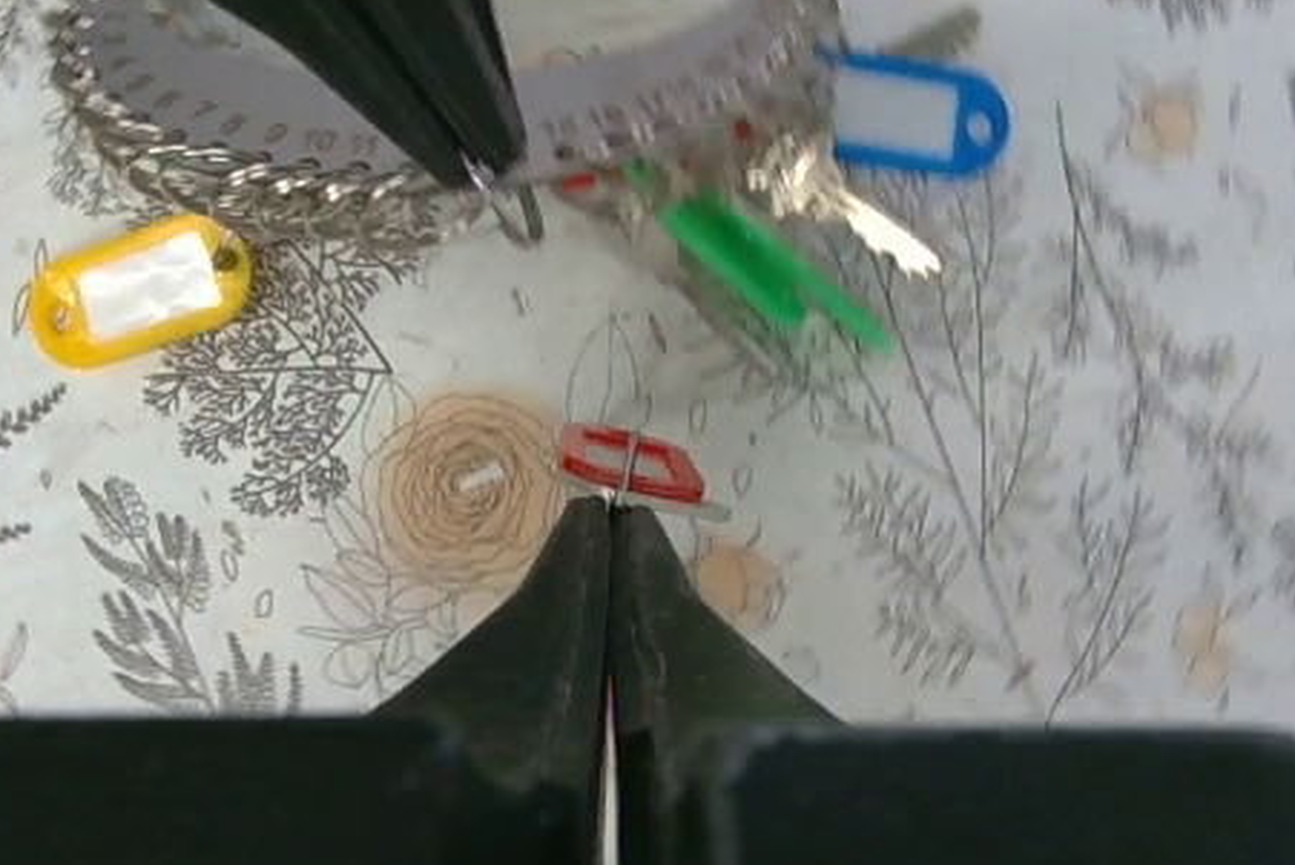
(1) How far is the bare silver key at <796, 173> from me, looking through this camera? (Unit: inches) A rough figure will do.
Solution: 8 inches
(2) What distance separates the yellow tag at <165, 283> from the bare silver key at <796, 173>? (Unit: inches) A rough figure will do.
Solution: 5 inches
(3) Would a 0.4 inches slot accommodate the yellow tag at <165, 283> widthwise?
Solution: no
